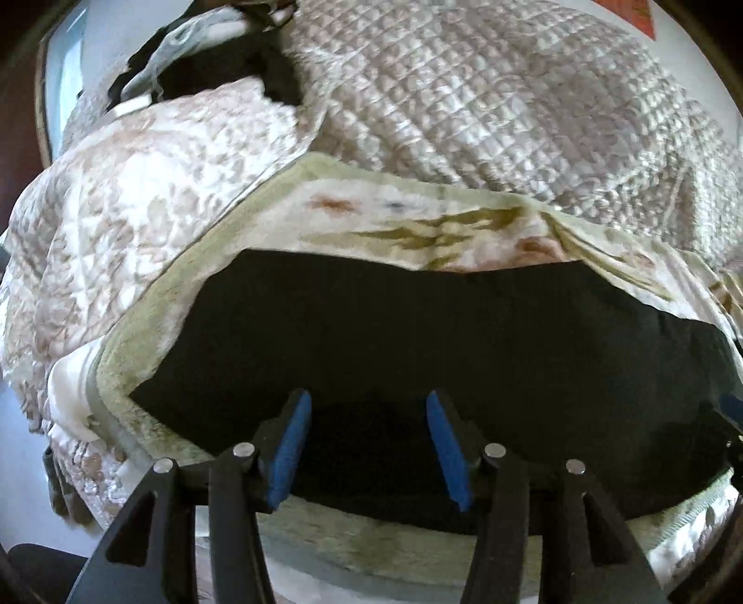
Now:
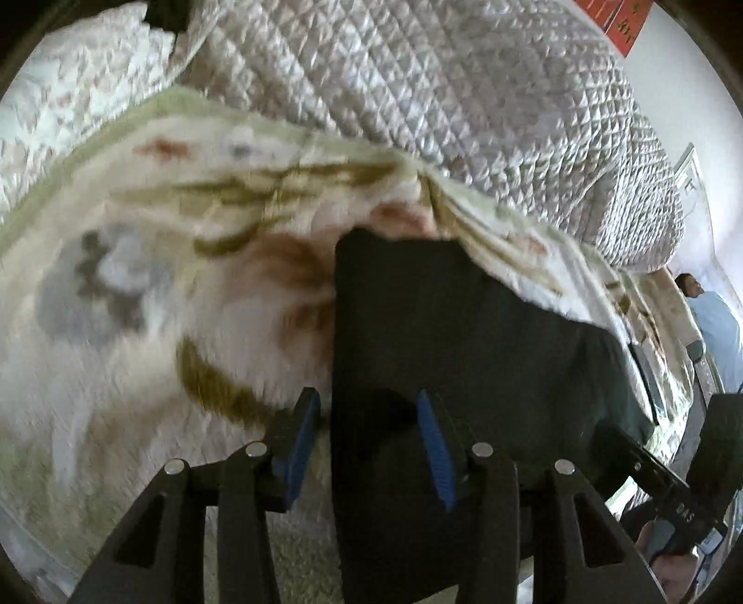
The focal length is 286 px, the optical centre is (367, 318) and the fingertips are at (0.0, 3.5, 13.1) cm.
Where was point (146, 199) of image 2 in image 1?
[337, 241]
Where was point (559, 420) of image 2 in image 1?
[676, 406]
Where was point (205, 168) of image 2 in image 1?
[374, 219]
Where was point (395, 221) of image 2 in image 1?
[535, 253]
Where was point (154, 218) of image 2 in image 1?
[351, 256]
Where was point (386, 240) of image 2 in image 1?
[534, 266]
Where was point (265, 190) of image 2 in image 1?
[430, 235]
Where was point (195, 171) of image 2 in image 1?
[368, 222]
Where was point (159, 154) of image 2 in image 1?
[328, 208]
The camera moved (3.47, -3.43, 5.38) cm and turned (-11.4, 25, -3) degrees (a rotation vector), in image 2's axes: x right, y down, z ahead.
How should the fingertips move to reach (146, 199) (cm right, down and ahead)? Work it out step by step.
In image 1: (337, 241)
Lens distortion: too large to triangulate
Estimated depth ≈ 14.4 cm
Right of the camera ≈ -15.6 cm
Down from the camera ≈ -8.5 cm
Offset = (right, down, depth) − fingertips = (-15.6, -8.5, 14.4) − (0.0, 3.5, 13.1) = (-15.6, -12.0, 1.3) cm
If I closed now, would that point be between the fingertips? no
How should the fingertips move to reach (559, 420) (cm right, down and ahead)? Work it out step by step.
In image 1: (676, 406)
Lens distortion: too large to triangulate
Estimated depth ≈ 16.3 cm
Right of the camera ≈ 14.0 cm
Down from the camera ≈ 7.4 cm
Offset = (right, down, depth) − fingertips = (14.0, 7.4, 16.3) − (0.0, 3.5, 13.1) = (14.0, 3.9, 3.2) cm
If I closed now, would that point be between the fingertips? no
